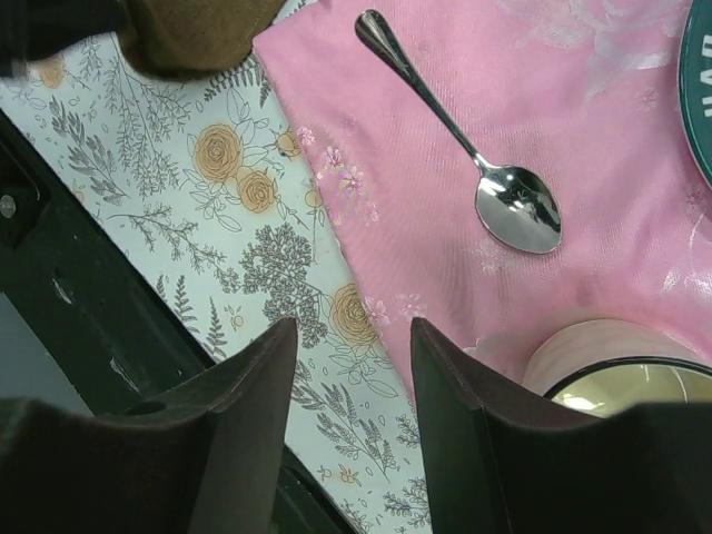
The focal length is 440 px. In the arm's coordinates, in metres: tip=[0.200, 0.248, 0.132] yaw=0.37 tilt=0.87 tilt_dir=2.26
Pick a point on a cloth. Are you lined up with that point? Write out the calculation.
Cloth: at (560, 88)
Spot straight below the gripper: (418, 296)
Gap right in the picture ≈ 0.070 m
Gap up in the picture ≈ 0.108 m
Picture right, in the arm's axes = (cos(yaw), sin(yaw)) = (cos(0.37), sin(0.37)) = (0.932, 0.362)
Picture up, in the arm's axes = (-sin(yaw), cos(yaw)) = (-0.362, 0.932)
Move = gap right × picture right + gap up × picture up = 0.070 × (0.932, 0.362) + 0.108 × (-0.362, 0.932) = (0.026, 0.126) m
Goal = tip + move = (0.200, 0.248) + (0.026, 0.126) = (0.226, 0.374) m
Distance to move = √(0.026² + 0.126²) = 0.129 m
Lined up (within 0.02 m)? 0.129 ≥ 0.02, so no
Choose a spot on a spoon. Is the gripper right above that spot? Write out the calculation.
Spoon: at (515, 205)
Spot straight below the gripper: (418, 296)
Gap right in the picture ≈ 0.050 m
Gap up in the picture ≈ 0.049 m
Picture right, in the arm's axes = (cos(yaw), sin(yaw)) = (cos(0.37), sin(0.37)) = (0.932, 0.362)
Picture up, in the arm's axes = (-sin(yaw), cos(yaw)) = (-0.362, 0.932)
Move = gap right × picture right + gap up × picture up = 0.050 × (0.932, 0.362) + 0.049 × (-0.362, 0.932) = (0.029, 0.064) m
Goal = tip + move = (0.200, 0.248) + (0.029, 0.064) = (0.229, 0.312) m
Distance to move = √(0.029² + 0.064²) = 0.070 m
Lined up (within 0.02 m)? 0.070 ≥ 0.02, so no
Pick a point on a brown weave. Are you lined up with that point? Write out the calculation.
Brown weave: at (179, 39)
Spot straight below the gripper: (418, 296)
Gap right in the picture ≈ -0.161 m
Gap up in the picture ≈ 0.164 m
Picture right, in the arm's axes = (cos(yaw), sin(yaw)) = (cos(0.37), sin(0.37)) = (0.932, 0.362)
Picture up, in the arm's axes = (-sin(yaw), cos(yaw)) = (-0.362, 0.932)
Move = gap right × picture right + gap up × picture up = -0.161 × (0.932, 0.362) + 0.164 × (-0.362, 0.932) = (-0.209, 0.095) m
Goal = tip + move = (0.200, 0.248) + (-0.209, 0.095) = (-0.009, 0.343) m
Distance to move = √((-0.209)² + 0.095²) = 0.230 m
Lined up (within 0.02 m)? 0.230 ≥ 0.02, so no
